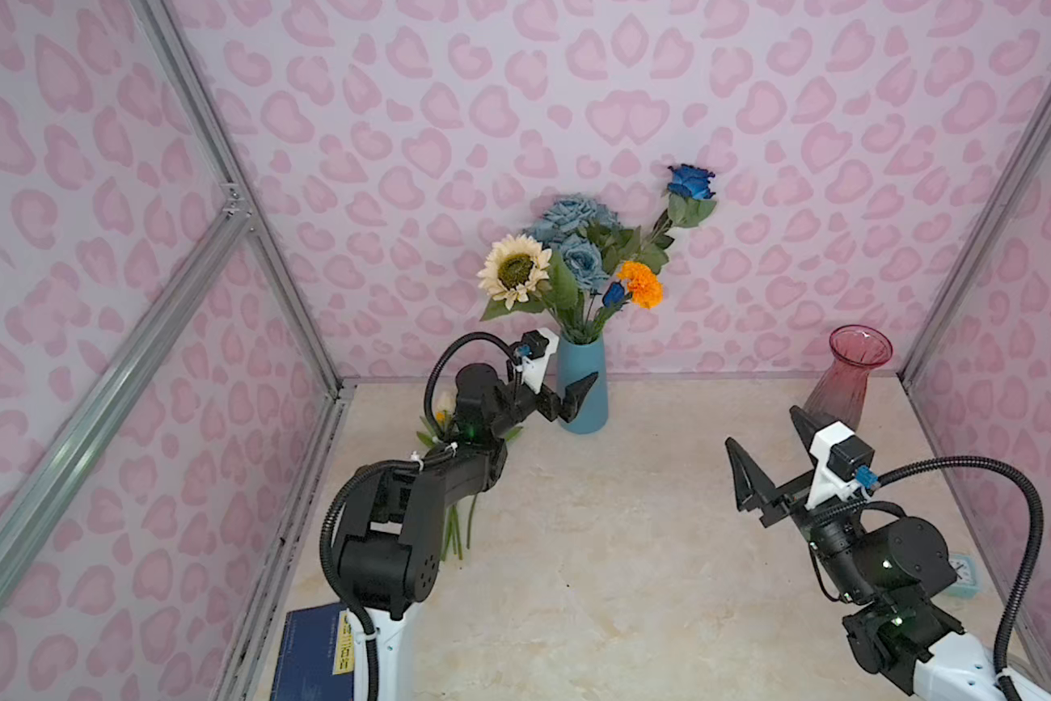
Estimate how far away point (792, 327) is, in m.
1.17
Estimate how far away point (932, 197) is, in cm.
98.0
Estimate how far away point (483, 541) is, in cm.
98.7
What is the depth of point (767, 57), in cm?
83.1
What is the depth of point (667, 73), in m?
0.84
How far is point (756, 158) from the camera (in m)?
0.94
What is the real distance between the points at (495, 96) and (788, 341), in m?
0.71
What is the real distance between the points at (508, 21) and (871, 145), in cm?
55.9
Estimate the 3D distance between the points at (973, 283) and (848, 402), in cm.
31.6
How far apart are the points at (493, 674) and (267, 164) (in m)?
0.83
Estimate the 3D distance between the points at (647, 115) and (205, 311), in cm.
70.9
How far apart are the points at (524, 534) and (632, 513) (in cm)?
18.7
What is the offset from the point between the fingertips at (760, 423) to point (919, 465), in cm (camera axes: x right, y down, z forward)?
9.7, 3.8, -14.8
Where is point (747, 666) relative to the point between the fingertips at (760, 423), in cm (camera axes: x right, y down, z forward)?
3.6, 34.9, 19.5
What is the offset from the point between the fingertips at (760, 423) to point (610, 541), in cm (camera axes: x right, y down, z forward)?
-15.6, 19.1, 32.1
